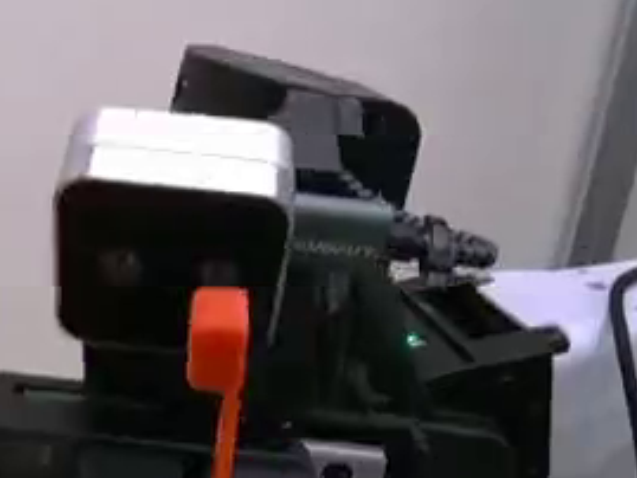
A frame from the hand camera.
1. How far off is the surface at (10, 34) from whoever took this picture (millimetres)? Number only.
872
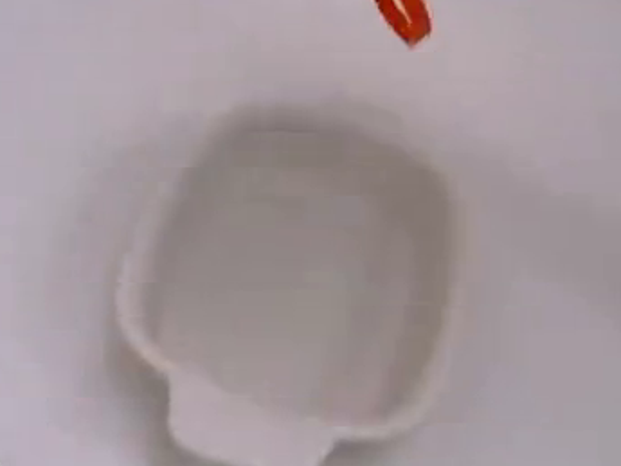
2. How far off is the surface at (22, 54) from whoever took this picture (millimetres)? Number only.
440
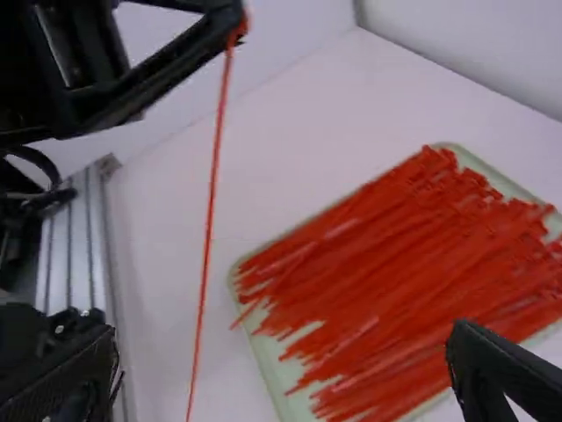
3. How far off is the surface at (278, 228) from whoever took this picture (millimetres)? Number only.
508
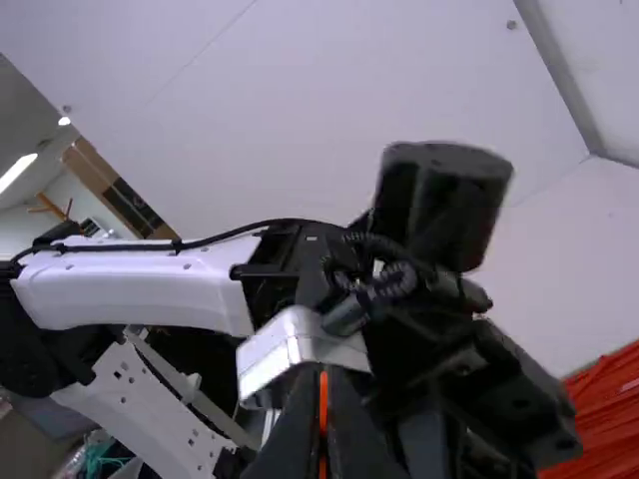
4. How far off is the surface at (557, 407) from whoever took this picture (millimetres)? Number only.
158
